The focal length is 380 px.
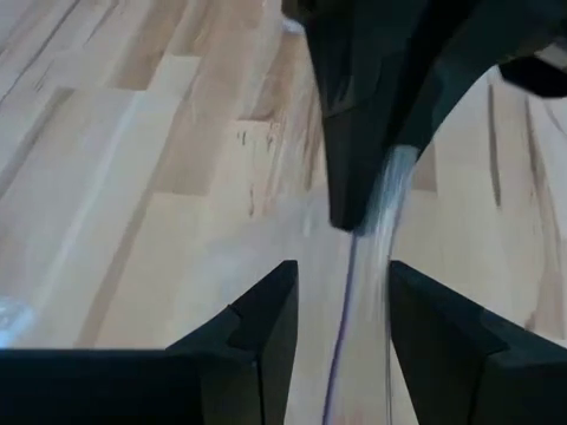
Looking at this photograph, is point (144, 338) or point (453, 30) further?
point (144, 338)

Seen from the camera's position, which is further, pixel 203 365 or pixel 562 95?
pixel 562 95

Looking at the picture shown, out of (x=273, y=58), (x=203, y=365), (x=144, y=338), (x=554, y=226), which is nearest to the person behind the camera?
(x=203, y=365)

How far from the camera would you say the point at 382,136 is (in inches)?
4.43

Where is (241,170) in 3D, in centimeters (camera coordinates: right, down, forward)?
(-3.3, -3.4, 31.2)

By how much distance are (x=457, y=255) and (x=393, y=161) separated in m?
0.18

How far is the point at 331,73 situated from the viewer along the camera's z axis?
12.2cm

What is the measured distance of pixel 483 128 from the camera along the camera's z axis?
325 millimetres

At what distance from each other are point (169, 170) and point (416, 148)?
0.788ft

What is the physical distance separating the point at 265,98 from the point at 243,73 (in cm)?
4.1

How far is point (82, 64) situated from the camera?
38.9 cm

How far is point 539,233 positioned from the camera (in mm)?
270

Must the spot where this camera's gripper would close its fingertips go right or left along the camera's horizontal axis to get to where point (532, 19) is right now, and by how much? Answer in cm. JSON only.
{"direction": "right", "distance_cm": 5.4}

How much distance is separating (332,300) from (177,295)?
0.341 ft

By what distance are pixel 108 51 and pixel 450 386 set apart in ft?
1.44

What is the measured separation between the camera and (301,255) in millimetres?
271

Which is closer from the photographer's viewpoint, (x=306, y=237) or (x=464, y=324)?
(x=464, y=324)

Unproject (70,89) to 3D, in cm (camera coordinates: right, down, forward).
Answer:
(-20.2, -11.7, 37.1)

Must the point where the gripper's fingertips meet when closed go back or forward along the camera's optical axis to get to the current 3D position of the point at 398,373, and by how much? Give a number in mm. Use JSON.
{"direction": "forward", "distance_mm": 118}

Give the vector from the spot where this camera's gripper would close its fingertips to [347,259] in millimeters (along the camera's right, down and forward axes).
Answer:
(30, 13, 158)

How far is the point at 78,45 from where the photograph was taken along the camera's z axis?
15.96 inches

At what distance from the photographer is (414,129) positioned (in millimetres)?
114

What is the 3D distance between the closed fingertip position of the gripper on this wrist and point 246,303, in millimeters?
39

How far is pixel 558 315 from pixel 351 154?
0.723 feet

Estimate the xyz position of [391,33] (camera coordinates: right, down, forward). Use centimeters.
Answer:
(3.0, -5.0, 10.4)

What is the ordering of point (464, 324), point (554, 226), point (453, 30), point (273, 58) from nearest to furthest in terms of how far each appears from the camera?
1. point (464, 324)
2. point (453, 30)
3. point (554, 226)
4. point (273, 58)

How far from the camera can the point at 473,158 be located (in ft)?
1.01
